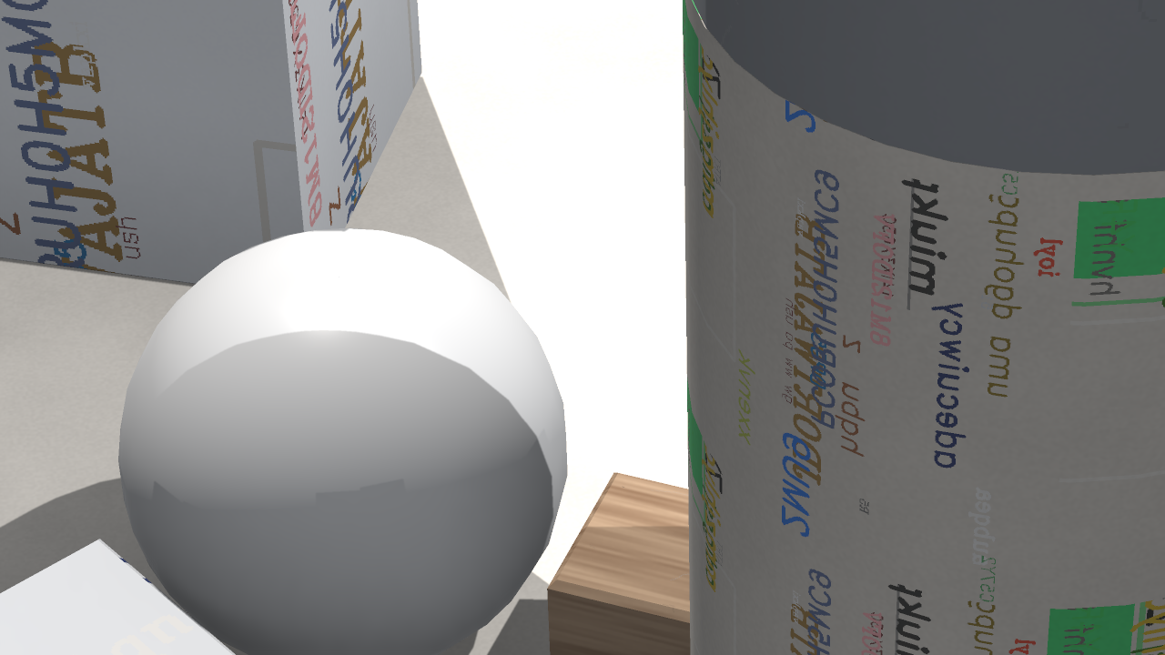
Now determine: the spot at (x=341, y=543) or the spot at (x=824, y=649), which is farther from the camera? the spot at (x=341, y=543)
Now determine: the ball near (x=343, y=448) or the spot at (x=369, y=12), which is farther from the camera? the spot at (x=369, y=12)
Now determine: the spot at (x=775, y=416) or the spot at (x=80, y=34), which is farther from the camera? the spot at (x=80, y=34)
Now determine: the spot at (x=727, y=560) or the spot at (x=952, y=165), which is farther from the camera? the spot at (x=727, y=560)
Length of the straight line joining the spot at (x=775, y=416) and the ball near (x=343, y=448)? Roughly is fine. approximately 4 inches
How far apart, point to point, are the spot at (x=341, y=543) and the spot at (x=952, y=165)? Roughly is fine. approximately 6 inches
